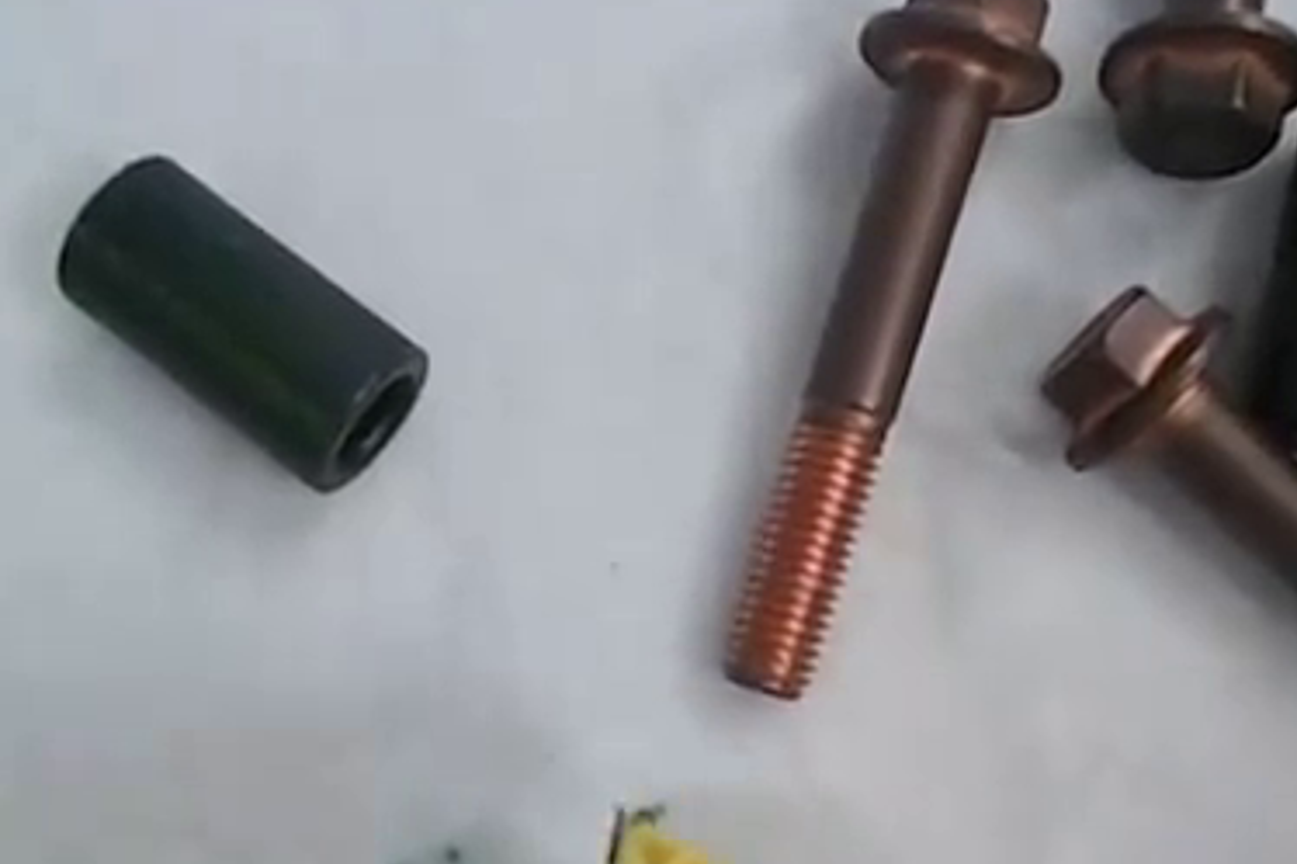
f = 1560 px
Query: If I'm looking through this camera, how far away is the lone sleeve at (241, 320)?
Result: 15.7 cm
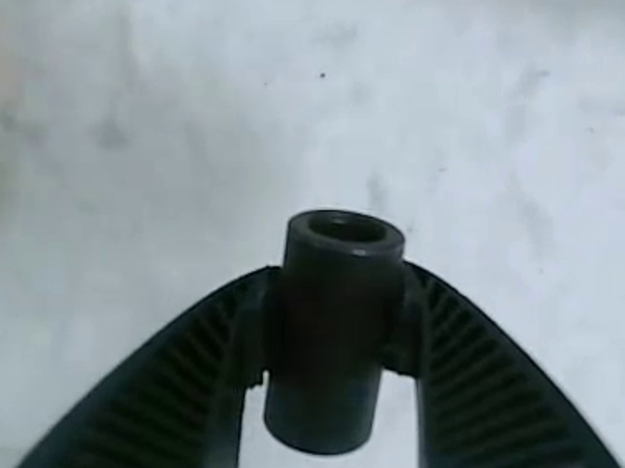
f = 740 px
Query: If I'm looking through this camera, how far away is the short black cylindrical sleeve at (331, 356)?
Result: 11.8 cm
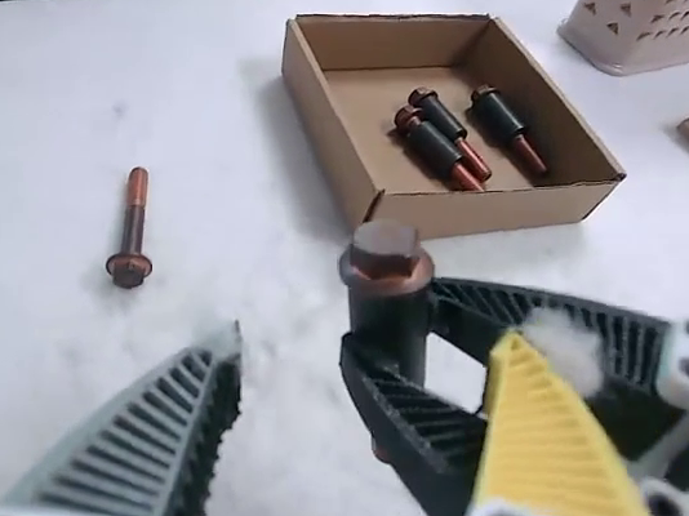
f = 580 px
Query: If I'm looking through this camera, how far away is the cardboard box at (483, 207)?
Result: 30.3 cm
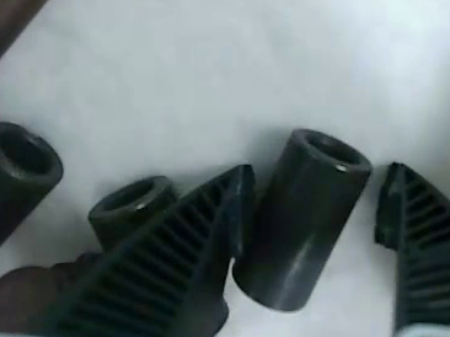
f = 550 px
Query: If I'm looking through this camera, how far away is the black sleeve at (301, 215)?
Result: 11.2 cm
